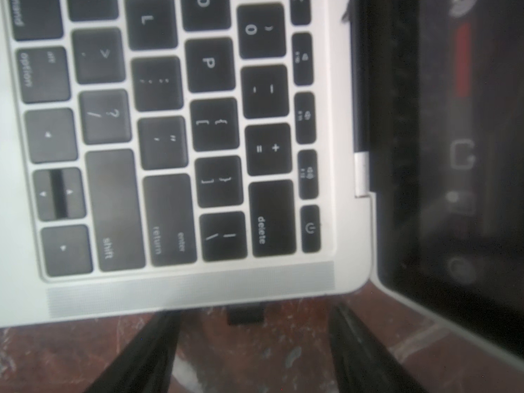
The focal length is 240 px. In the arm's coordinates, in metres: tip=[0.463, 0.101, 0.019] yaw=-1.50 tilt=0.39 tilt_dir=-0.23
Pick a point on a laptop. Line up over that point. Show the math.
Laptop: at (191, 140)
Where the gripper would land: (254, 315)
Error right in the image ≈ -0.022 m
Error up in the image ≈ 0.065 m
Image right, in the arm's axes = (cos(yaw), sin(yaw)) = (cos(-1.50), sin(-1.50)) = (0.071, -0.997)
Image up, in the arm's axes = (-sin(yaw), cos(yaw)) = (0.997, 0.071)
Move = error right × image right + error up × image up = -0.022 × (0.071, -0.997) + 0.065 × (0.997, 0.071) = (0.063, 0.027) m
Goal = tip + move = (0.463, 0.101) + (0.063, 0.027) = (0.526, 0.128) m
Length of the move = √(0.063² + 0.027²) = 0.069 m
Lined up already (within 0.02 m)? 0.069 ≥ 0.02, so no
